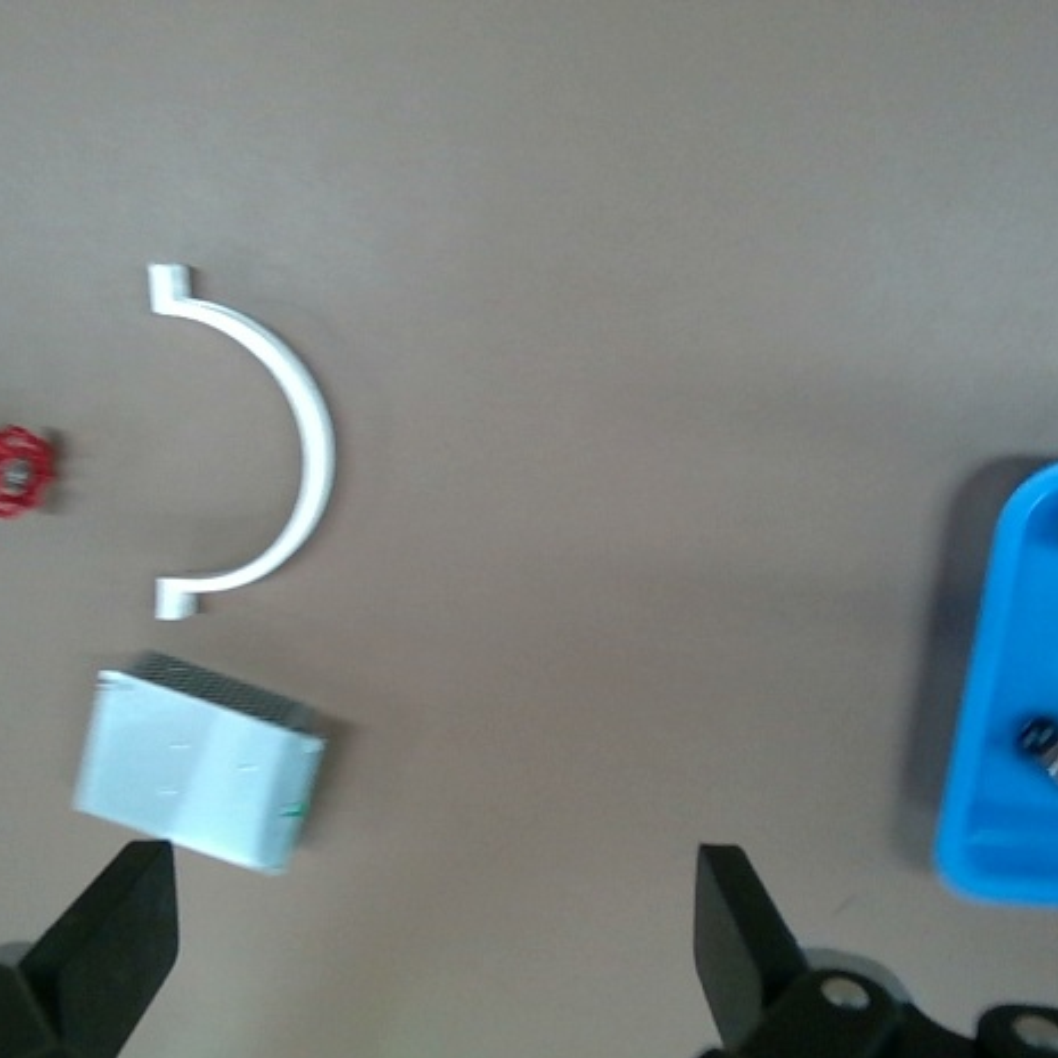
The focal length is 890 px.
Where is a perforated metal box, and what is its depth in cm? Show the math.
Position in the image: (201, 758)
Edge pixels: (92, 722), (308, 797)
Size in pixels = sqrt((308 - 92)**2 + (797 - 722)**2) = 229 px
True size ~ 13.3 cm
Depth = focal length * true size / size in pixels = 890 * 13.3 / 229 = 51.7 cm
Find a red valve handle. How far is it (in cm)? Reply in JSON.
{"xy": [10, 473], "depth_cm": 48.2}
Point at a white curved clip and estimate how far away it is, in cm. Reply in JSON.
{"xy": [176, 593], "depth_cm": 50.5}
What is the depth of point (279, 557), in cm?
49.6
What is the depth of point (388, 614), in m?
0.53
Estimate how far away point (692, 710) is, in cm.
53.1
